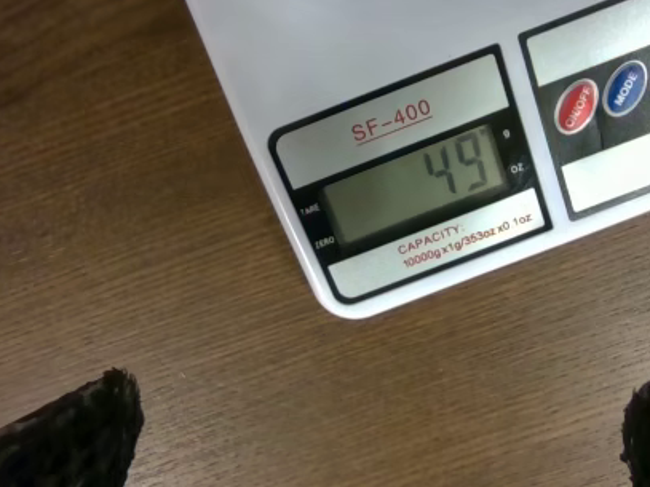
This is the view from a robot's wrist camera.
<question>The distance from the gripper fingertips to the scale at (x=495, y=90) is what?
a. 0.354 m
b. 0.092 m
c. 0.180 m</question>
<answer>b.</answer>
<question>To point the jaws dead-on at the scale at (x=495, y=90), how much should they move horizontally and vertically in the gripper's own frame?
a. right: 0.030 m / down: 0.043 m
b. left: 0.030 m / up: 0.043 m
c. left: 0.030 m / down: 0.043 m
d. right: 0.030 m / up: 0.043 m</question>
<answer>d.</answer>
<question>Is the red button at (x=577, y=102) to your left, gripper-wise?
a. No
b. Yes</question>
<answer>a.</answer>
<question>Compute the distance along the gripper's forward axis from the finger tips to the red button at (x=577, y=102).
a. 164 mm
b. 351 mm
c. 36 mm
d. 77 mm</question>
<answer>d.</answer>
